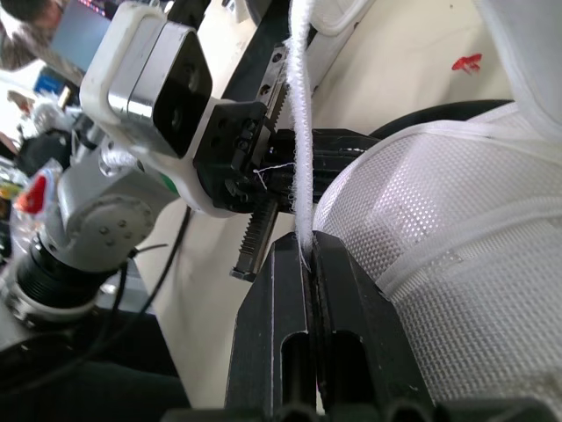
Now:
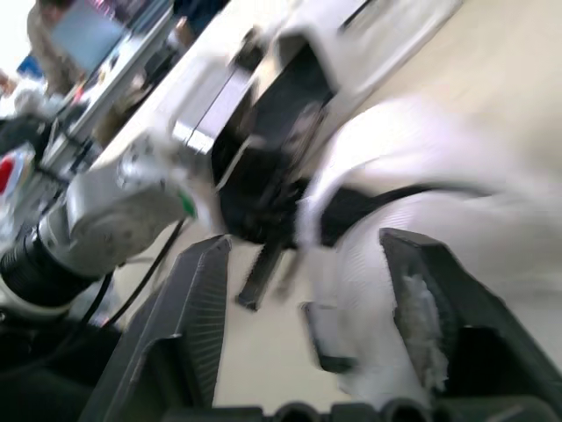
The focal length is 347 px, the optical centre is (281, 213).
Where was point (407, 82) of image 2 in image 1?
[391, 5]
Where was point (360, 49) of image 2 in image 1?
out of view
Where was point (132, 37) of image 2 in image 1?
hidden
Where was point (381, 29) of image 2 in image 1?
out of view
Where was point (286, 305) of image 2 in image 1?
hidden
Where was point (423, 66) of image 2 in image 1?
out of view
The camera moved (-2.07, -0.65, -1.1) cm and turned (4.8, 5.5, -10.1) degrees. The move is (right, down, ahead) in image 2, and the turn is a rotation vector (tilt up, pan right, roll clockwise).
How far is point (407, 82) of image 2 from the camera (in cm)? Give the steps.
Same point in image 1: (391, 5)
Lens distortion: small
Corrected for the turn = (391, 5) rotated by (-4.8, -5.5, 10.1) degrees = (381, 66)
Disparity in x = 381 − 407 = -26 px
Pixels from centre = 381 − 281 = 100 px
Depth = (focal length × move right − pixels from centre × move ahead) ÷ disparity = (347 × (-2.07) − 100 × (-1.1)) ÷ (-26) = (-718.29 − (-110)) ÷ (-26) = -608.29 ÷ (-26) = 23.4 cm
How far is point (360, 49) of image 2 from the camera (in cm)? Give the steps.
Same point in image 1: out of view, so can't triangulate
Depth ≈ 21.6 cm
